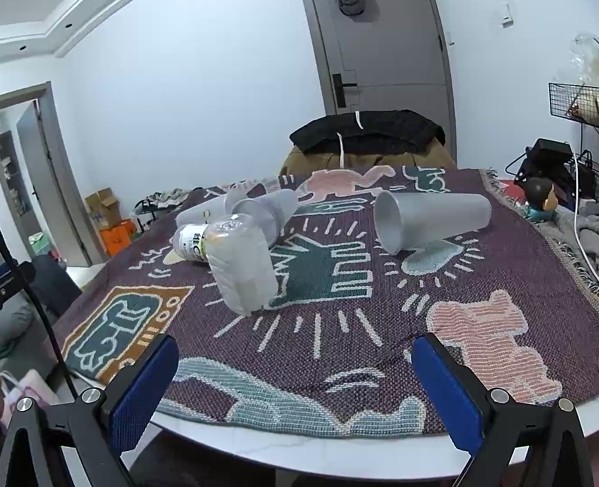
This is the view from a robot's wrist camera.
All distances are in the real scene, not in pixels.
**Can you measure the point at (60, 199) to the point at (226, 133)? Reply in plain English.**
Roughly 1.99 m in a straight line.

**When you look at this photo, can you tell me which of the two, the point at (492, 131) or the point at (309, 387), is positioned farther away from the camera that took it? Reply in plain English.**
The point at (492, 131) sits farther back.

**Camera distance of the point at (105, 59)? Reply in plain English.**
It's about 1.61 m away.

**Depth to the point at (185, 162), please. Reply in plain English.**
Maybe 2.05 m.

**What's the depth of the point at (429, 66) in this frame? Reply in plain English.**
Estimated at 1.42 m.

**Depth estimate for the point at (60, 199), please. Reply in plain English.**
2.09 m.

**What's the depth to the point at (226, 133)? Reply in plain English.**
Roughly 1.90 m from the viewpoint.

